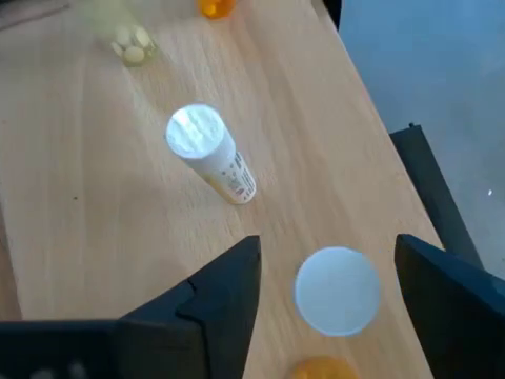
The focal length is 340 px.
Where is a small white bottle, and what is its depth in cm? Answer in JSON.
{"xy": [200, 138], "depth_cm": 10.6}
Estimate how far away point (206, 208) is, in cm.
17.1
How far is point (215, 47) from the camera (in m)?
0.193
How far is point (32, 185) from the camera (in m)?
0.177
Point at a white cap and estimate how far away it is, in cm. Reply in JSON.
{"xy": [338, 284], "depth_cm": 10.3}
